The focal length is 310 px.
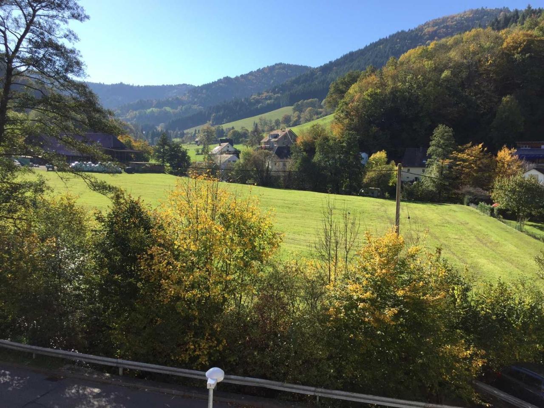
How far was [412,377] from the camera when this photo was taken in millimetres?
8484

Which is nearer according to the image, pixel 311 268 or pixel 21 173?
pixel 311 268

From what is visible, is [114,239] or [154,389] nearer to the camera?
[154,389]

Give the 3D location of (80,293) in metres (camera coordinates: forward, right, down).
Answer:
(10.23, -6.30, 2.95)

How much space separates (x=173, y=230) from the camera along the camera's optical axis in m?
10.7

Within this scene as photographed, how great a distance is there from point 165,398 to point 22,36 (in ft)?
44.3

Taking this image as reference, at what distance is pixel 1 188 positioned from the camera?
12047mm

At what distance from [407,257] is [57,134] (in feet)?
45.9

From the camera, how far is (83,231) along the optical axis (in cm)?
1215

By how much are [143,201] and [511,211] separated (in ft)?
164

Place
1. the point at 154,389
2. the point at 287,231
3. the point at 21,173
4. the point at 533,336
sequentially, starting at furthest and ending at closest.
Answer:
the point at 287,231 → the point at 21,173 → the point at 533,336 → the point at 154,389

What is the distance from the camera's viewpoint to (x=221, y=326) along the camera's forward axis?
899cm

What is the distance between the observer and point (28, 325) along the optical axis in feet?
31.8

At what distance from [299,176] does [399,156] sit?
27.3 meters

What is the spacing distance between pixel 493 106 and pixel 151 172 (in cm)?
8477

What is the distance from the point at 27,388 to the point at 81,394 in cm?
136

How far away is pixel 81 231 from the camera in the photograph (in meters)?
12.1

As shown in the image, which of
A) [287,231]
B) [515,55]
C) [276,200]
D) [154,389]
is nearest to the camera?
[154,389]

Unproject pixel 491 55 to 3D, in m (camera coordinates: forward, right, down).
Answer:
(77.06, 54.13, -36.80)

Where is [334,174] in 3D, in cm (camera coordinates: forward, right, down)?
(6600, 1326, -634)

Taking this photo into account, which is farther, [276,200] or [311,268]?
[276,200]

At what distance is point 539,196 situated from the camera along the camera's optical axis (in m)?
40.6

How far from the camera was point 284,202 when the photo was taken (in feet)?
161
